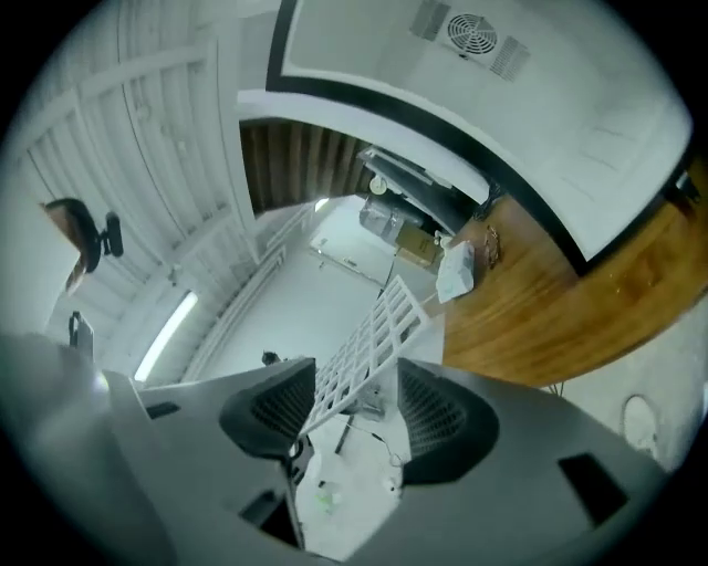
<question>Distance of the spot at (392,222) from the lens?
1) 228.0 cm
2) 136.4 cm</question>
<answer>1)</answer>
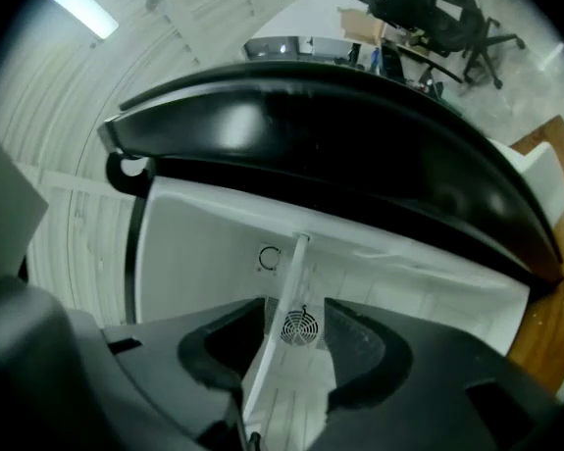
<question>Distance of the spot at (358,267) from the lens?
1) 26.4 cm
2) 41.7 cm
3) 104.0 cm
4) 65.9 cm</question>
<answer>1)</answer>
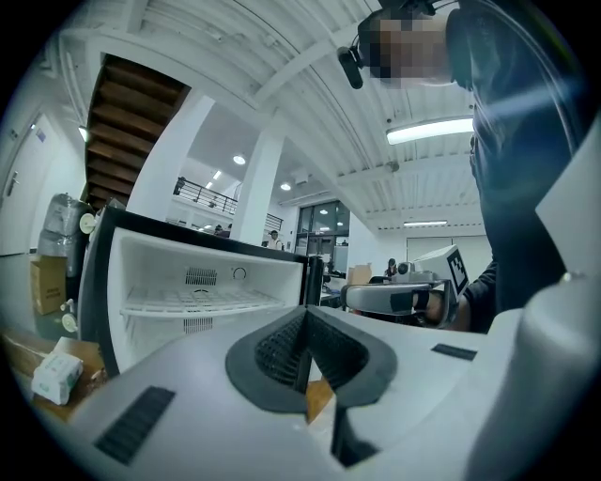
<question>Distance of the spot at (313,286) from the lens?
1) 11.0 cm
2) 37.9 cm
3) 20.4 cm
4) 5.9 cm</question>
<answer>2)</answer>
